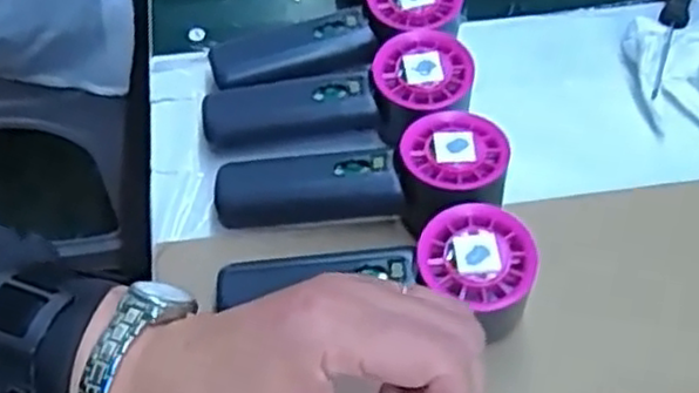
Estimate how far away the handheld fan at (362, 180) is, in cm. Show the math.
Endpoints: (219, 223), (511, 153)
Real size ~ 16.4 cm
Size in pixels = sqrt((511 - 219)**2 + (223 - 153)**2) = 300 px
Focal length ~ 810 px
Depth = focal length * real size / size in pixels = 810 * 16.4 / 300 = 44.3 cm
